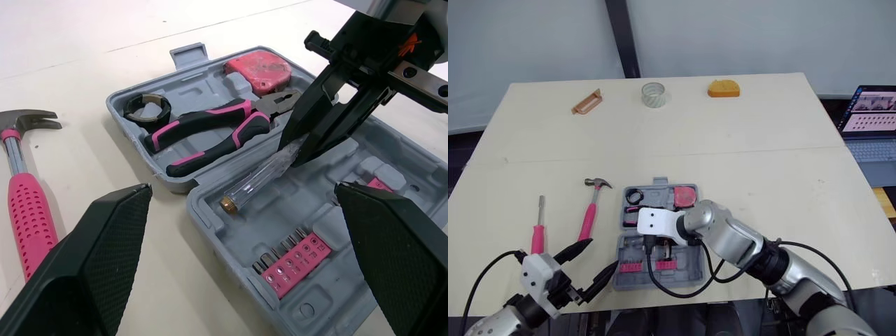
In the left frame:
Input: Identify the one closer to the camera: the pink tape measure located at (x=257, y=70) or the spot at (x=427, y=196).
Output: the spot at (x=427, y=196)
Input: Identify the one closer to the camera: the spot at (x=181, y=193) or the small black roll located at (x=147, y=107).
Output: the spot at (x=181, y=193)
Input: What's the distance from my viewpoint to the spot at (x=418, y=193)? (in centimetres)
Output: 20.5 cm
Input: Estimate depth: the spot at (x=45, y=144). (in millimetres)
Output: 223 mm
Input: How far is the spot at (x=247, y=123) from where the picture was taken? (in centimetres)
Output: 22.3 cm
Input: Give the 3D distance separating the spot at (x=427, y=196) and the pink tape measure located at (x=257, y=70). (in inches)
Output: 7.2 in
